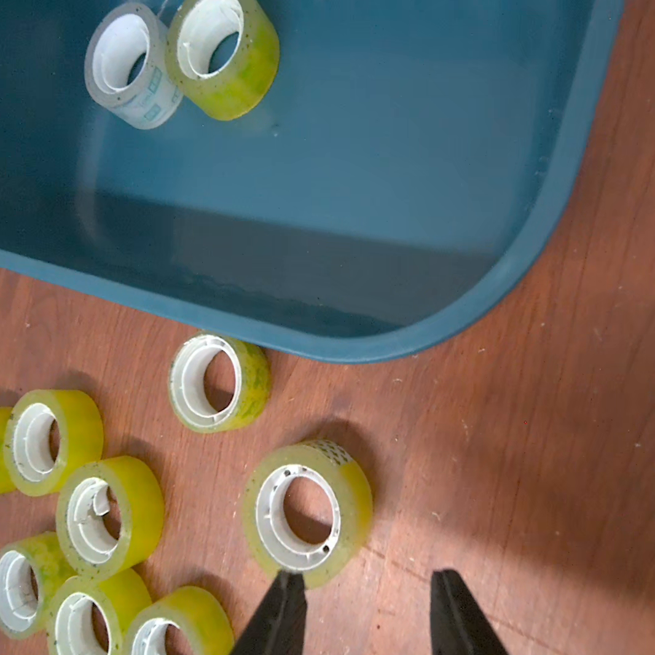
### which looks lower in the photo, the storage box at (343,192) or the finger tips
The finger tips

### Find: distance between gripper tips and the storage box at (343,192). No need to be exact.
About 14 cm

